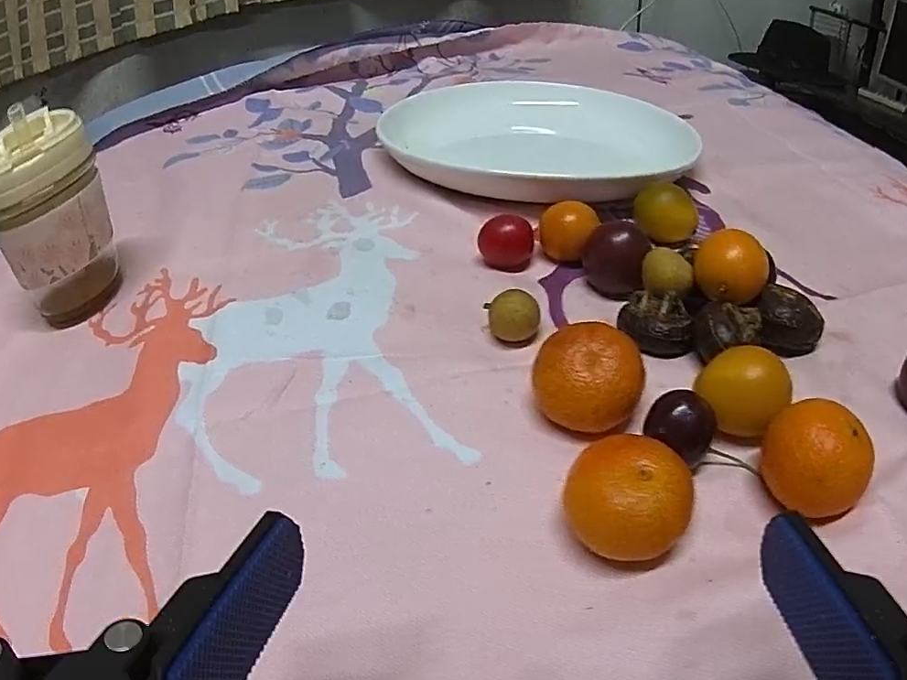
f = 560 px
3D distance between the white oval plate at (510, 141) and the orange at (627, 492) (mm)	366
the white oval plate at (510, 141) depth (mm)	449
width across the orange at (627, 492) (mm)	41
